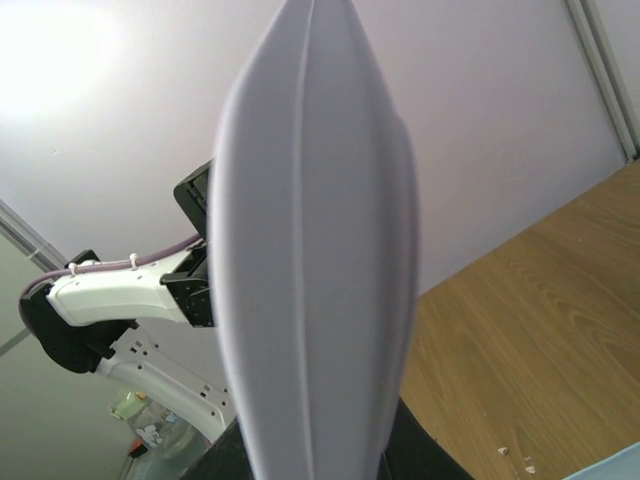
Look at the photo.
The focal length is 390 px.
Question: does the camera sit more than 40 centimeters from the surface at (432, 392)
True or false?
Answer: true

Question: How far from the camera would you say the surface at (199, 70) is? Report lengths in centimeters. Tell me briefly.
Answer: In camera coordinates, the surface at (199, 70) has a depth of 64.4 centimeters.

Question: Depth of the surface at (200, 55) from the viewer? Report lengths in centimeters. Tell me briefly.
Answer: The surface at (200, 55) is at a depth of 63.6 centimeters.

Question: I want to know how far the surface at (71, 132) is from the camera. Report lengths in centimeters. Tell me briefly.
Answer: From the lens, the surface at (71, 132) is about 67.0 centimeters away.

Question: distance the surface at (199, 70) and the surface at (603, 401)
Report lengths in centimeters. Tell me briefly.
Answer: The distance separating the surface at (199, 70) and the surface at (603, 401) is roughly 71.6 centimeters.

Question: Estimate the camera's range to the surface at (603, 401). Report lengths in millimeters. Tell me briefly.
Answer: The z-distance from the camera to the surface at (603, 401) is 413 millimeters.

